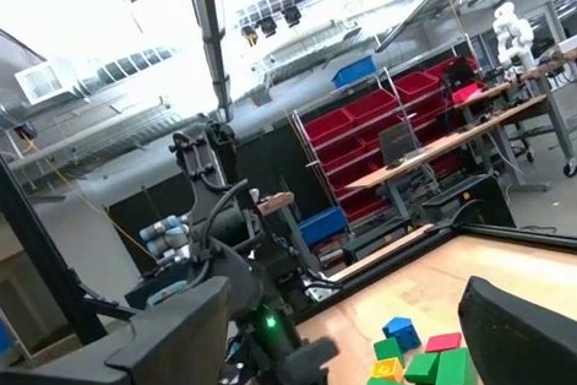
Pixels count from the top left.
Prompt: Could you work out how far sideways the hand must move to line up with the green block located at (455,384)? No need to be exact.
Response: right by 12 cm

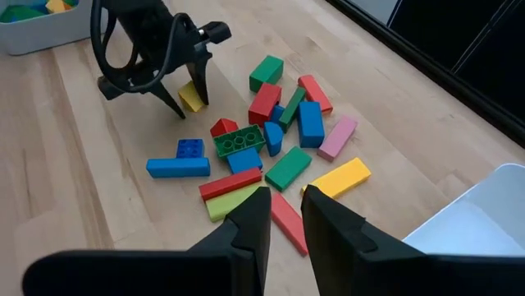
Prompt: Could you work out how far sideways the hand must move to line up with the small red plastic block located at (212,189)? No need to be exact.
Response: left by 7 cm

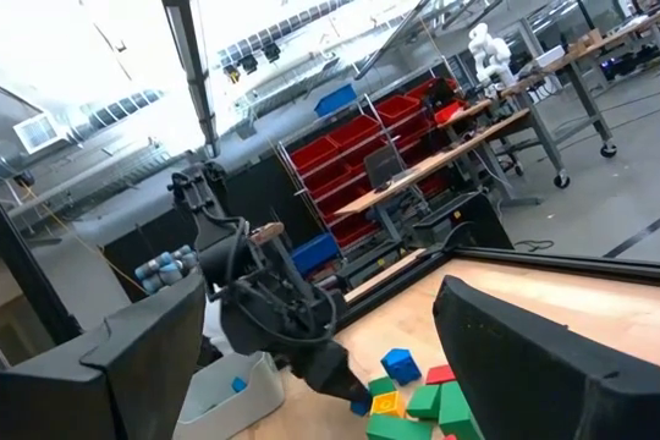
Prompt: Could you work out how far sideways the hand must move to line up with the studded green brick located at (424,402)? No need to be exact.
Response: right by 14 cm

